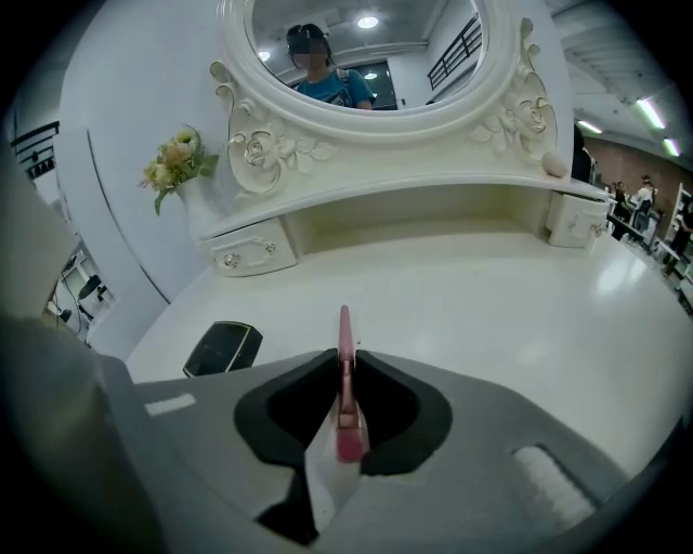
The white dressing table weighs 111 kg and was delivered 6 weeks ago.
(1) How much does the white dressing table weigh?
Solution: The white dressing table weighs 111 kg.
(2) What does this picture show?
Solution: A gripper holding a slim pink item in front of an ornate white dressing table with a mirror.
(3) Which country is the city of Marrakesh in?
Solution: Morocco
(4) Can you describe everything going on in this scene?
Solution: A gripper holds a slim pink object above a glossy white vanity table with small drawers, carved floral decoration and a mirror. A dark, shiny object lies on the tabletop, and a vase of flowers stands to the left. Behind the vanity is a large room with ceiling lights and people in the distance on the right.
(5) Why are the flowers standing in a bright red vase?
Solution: They aren't; the vase is white.
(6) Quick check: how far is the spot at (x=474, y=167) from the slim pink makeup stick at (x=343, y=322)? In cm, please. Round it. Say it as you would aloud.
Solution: thirty-two centimetres
